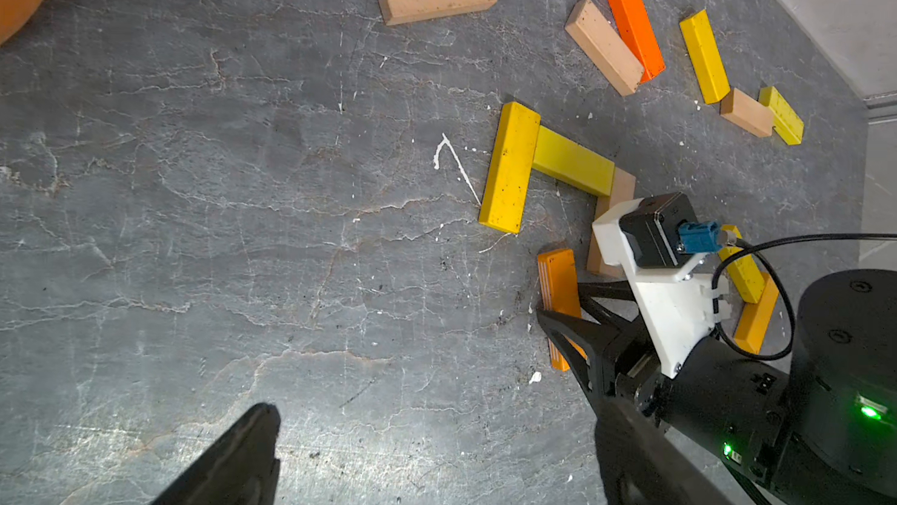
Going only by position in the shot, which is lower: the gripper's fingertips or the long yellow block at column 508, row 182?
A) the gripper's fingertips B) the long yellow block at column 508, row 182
A)
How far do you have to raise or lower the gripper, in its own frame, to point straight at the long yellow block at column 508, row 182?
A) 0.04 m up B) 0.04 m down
B)
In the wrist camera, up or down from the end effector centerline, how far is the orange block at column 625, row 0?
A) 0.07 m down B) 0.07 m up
B)
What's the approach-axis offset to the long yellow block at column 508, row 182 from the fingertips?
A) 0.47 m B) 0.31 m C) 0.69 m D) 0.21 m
D)
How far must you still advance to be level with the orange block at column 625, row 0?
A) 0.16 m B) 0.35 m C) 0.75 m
B)
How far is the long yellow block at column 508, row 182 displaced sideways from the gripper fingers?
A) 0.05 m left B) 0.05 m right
B)
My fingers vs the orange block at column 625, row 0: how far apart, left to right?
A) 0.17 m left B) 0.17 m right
B)
